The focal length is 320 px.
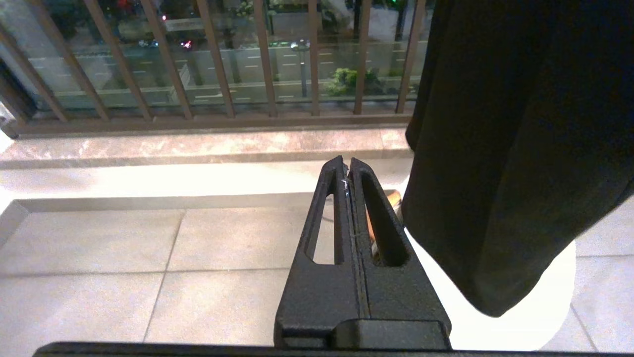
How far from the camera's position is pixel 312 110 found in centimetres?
97.3

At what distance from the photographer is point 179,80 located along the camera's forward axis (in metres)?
0.89

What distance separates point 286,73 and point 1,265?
3.624 ft

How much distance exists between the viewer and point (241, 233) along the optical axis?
109.6cm

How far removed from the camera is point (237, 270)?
3.340ft

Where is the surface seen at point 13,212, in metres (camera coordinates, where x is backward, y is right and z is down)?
(-1.104, -1.056, 0.114)

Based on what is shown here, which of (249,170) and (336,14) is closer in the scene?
(336,14)

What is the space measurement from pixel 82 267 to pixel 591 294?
1.57m

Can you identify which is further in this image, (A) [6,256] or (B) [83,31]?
(A) [6,256]

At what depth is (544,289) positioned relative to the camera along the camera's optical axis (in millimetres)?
602

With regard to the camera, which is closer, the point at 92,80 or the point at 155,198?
the point at 92,80

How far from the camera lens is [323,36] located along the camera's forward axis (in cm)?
84.9

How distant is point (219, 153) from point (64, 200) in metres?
0.64

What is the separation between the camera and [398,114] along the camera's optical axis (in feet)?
3.28

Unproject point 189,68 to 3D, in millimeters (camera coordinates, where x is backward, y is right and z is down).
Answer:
(-894, -361, -309)

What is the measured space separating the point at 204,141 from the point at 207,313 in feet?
1.69

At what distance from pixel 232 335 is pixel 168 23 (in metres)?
0.84

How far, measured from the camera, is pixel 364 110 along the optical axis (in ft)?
3.33

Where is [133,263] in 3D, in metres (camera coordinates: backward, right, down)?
(-1.031, -0.599, 0.268)

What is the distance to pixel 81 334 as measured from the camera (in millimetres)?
904

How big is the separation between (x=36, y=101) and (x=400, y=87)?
3.700ft
